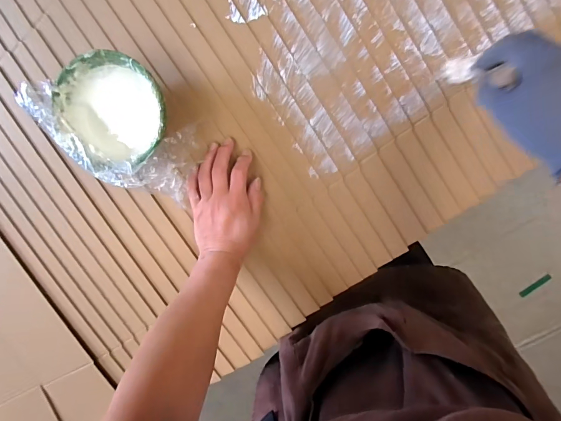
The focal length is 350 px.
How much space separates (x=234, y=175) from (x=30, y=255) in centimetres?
34.1

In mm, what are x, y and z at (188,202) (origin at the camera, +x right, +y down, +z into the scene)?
(-128, -12, 485)

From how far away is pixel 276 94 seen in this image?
1.502ft

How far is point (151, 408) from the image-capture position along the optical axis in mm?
261

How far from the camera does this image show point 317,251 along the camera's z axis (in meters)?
0.498

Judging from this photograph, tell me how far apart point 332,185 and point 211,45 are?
0.786 ft

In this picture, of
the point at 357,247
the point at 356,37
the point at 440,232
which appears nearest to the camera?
the point at 356,37

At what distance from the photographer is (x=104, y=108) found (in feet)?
1.445

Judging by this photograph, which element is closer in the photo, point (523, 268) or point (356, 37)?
point (356, 37)

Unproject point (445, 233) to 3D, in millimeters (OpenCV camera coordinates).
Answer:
(573, 80, 1260)

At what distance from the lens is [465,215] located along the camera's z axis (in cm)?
125.5

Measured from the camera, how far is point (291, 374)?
436 mm

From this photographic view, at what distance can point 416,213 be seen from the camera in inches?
19.25

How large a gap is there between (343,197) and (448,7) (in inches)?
10.25

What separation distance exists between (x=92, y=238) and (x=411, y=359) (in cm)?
44.8

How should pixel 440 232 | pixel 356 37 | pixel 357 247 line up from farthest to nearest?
pixel 440 232 → pixel 357 247 → pixel 356 37

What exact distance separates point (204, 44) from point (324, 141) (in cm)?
19.9

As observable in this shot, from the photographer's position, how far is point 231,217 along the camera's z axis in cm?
44.9

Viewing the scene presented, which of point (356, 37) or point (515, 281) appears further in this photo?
point (515, 281)

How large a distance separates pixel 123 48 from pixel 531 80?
45.6 centimetres

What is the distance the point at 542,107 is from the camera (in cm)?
31.5

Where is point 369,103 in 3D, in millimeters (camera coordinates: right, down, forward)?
(113, -137, 457)

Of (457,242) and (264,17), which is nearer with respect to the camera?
(264,17)
